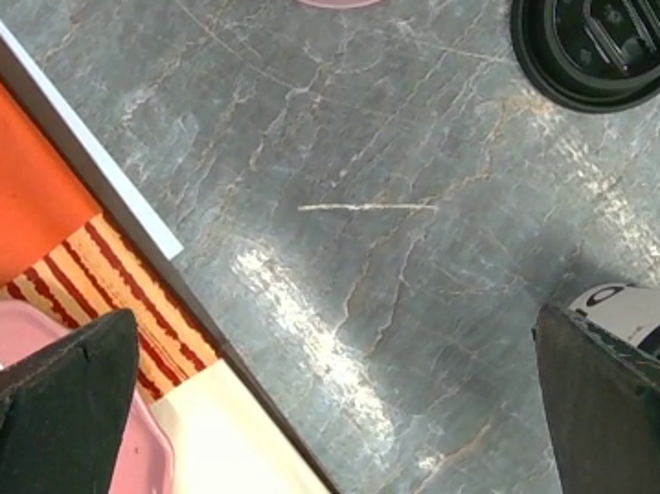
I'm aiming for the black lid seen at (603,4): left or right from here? Right
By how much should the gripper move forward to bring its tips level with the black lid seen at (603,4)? Around 21.3 centimetres
